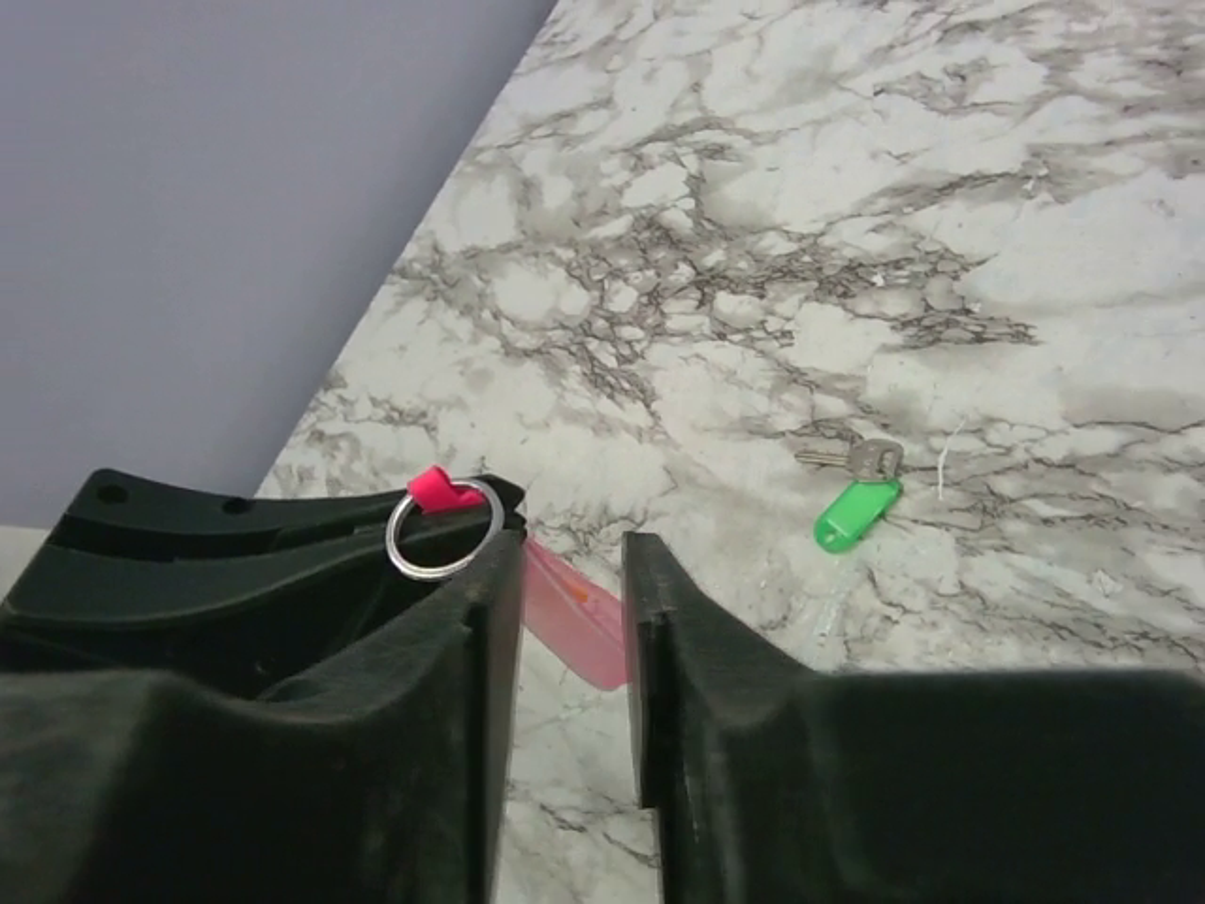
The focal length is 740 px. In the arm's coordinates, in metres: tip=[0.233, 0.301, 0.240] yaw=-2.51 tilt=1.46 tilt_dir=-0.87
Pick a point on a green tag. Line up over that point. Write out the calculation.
Green tag: pixel (863, 503)
Where the gripper would land: (870, 736)
Offset right in the image ≈ 0.019 m
Offset up in the image ≈ 0.102 m
Image right, in the arm's axes = (cos(yaw), sin(yaw)) = (cos(-2.51), sin(-2.51)) = (-0.807, -0.590)
Image up, in the arm's axes = (-sin(yaw), cos(yaw)) = (0.590, -0.807)
Move = offset right × image right + offset up × image up = 0.019 × (-0.807, -0.590) + 0.102 × (0.590, -0.807) = (0.045, -0.094) m
Target = tip + move = (0.233, 0.301) + (0.045, -0.094) = (0.278, 0.207) m
Distance to move = √(0.045² + (-0.094)²) = 0.104 m
Already lined up (within 0.02 m)? 0.104 ≥ 0.02, so no
